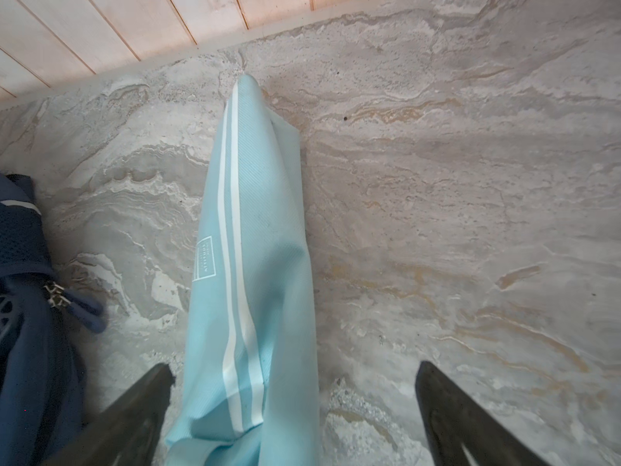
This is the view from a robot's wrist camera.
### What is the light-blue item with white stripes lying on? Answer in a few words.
A grey marble-patterned surface

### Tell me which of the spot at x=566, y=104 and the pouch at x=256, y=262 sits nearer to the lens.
The pouch at x=256, y=262

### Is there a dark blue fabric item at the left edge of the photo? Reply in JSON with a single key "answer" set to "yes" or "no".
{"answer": "yes"}

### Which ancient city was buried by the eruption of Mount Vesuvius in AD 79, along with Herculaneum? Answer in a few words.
Pompeii

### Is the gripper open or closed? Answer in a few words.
It is open

